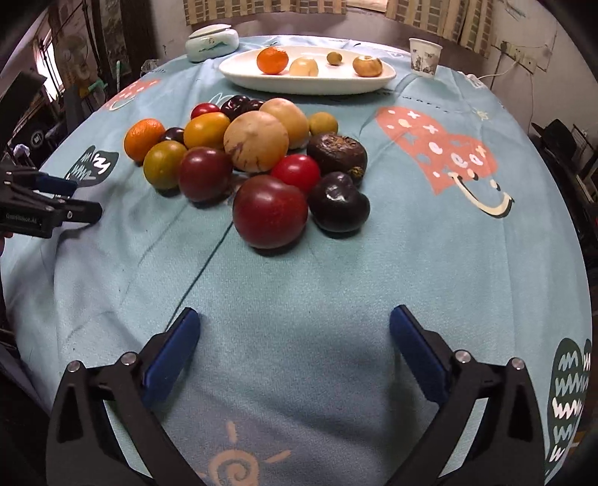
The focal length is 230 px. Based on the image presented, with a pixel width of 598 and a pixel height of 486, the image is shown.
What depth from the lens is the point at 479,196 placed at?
15.2 centimetres

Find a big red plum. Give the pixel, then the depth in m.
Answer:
(269,211), 0.106 m

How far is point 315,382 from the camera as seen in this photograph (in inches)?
3.69

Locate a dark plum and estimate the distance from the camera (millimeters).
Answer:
(338, 202), 120 millimeters

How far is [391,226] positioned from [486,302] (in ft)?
0.28

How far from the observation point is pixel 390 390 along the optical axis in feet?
0.29

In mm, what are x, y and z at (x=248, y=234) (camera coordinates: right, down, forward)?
(-23, -5, 111)

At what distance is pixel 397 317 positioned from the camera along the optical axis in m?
0.10

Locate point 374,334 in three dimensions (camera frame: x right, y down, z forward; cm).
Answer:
(3.9, 4.5, 10.5)

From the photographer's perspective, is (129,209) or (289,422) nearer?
(289,422)

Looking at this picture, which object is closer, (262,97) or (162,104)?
(262,97)

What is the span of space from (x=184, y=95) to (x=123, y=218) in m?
0.23

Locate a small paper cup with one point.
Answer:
(425,58)

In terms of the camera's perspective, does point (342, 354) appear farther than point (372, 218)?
No

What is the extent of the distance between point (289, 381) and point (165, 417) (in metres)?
0.07

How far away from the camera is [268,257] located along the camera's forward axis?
0.13 m

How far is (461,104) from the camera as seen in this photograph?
0.25 m

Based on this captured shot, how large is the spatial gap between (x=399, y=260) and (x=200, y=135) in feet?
0.56

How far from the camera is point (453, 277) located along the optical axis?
11.8 centimetres

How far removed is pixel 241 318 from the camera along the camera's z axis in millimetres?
110
